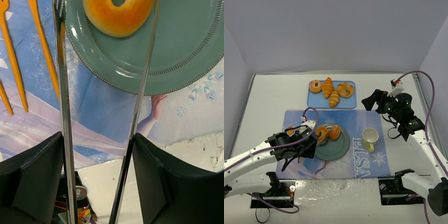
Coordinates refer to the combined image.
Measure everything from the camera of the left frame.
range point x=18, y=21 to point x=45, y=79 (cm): 7.8
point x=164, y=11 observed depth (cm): 23.0
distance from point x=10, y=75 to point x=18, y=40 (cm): 4.8
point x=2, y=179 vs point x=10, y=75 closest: point x=2, y=179
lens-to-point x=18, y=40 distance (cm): 23.3
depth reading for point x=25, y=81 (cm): 25.0
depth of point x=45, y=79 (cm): 25.0
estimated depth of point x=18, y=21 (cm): 22.6
